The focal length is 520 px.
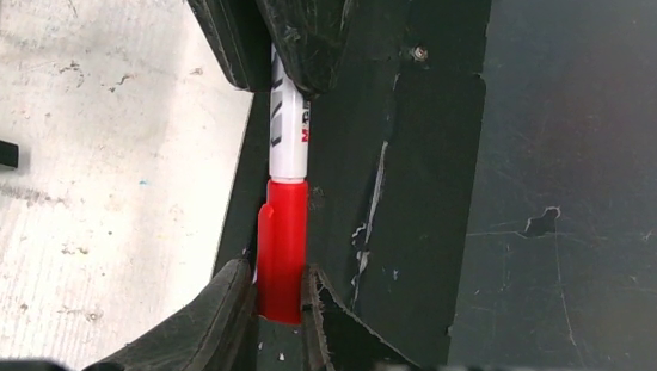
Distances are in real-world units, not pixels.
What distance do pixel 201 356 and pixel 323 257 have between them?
9.69 inches

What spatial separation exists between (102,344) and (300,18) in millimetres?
233

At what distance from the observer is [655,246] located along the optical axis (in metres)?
0.410

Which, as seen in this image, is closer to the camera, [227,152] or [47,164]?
[47,164]

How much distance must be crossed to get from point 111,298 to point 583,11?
411mm

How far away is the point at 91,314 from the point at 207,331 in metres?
0.218

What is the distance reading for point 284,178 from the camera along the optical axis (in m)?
0.136

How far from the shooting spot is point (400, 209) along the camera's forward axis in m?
0.345

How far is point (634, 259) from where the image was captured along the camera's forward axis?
15.81 inches

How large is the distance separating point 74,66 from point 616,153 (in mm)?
392

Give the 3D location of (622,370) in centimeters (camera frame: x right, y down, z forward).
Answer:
(21.3, 13.4, 37.9)

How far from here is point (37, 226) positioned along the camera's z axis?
0.891ft

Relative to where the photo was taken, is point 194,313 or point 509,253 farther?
point 509,253

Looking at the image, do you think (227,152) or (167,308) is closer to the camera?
(167,308)

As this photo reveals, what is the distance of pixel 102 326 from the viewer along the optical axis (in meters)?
0.272

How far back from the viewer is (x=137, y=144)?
298 mm

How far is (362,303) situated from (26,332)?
19.2cm

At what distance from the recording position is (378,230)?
1.103ft

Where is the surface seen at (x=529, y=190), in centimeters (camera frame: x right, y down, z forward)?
(14.4, 0.4, 38.2)

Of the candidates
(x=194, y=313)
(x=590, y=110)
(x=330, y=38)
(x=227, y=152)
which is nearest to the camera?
(x=194, y=313)

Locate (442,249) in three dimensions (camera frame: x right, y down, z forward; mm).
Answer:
(76, 43, 349)

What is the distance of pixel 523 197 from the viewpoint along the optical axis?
0.379 m

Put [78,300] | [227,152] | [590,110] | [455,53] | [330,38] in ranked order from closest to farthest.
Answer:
[330,38] → [78,300] → [227,152] → [455,53] → [590,110]
